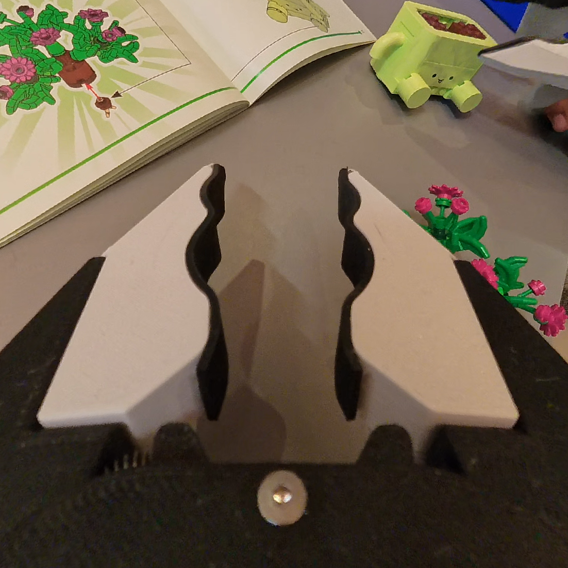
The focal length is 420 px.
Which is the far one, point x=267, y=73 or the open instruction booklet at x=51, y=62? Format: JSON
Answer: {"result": "point x=267, y=73"}
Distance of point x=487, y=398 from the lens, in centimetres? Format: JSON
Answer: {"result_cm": 6.9}
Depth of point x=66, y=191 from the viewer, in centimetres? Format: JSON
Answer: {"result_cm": 14.0}
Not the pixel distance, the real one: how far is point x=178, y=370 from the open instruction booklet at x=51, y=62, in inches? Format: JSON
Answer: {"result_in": 5.4}
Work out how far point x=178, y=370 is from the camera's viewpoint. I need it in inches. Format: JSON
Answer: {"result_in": 2.9}
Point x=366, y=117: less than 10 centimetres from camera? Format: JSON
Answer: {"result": false}
